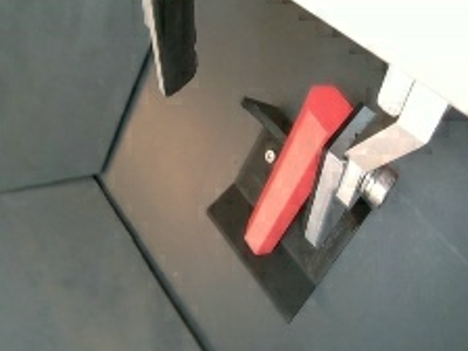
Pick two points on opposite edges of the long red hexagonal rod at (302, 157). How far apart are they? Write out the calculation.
Real span ≈ 14.8 cm
Endpoints: (255, 253), (336, 90)
Span in pixels = √((336 - 255)² + (253 - 90)²) = 182 px
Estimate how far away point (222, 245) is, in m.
0.383
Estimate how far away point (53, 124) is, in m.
0.434
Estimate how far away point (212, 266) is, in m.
0.393
